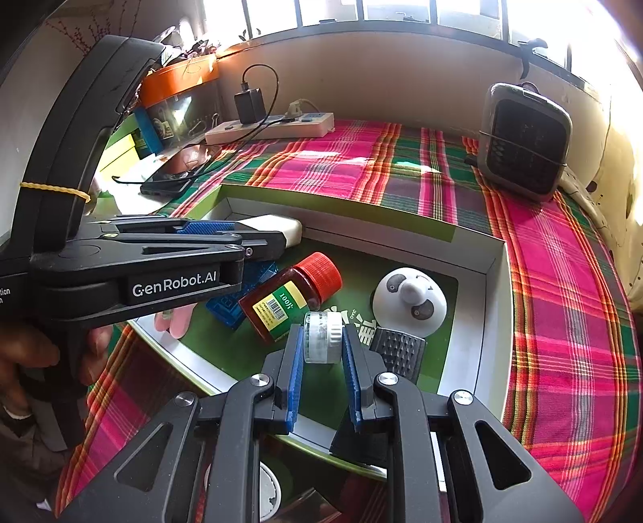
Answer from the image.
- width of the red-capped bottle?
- roughly 2.7 centimetres
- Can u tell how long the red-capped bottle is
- roughly 5.6 centimetres
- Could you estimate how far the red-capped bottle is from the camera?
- roughly 13.0 centimetres
